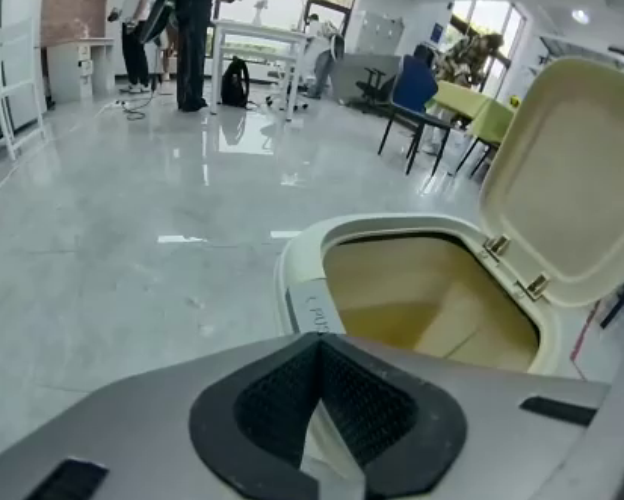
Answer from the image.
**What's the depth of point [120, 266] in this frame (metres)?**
0.56

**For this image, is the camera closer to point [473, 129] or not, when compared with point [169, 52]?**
Yes

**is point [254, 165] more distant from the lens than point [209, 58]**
No

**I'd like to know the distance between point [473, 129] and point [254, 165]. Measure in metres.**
1.77

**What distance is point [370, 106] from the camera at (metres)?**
3.75

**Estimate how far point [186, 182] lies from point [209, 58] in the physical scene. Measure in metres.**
3.84

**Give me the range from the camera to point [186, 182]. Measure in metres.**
0.93

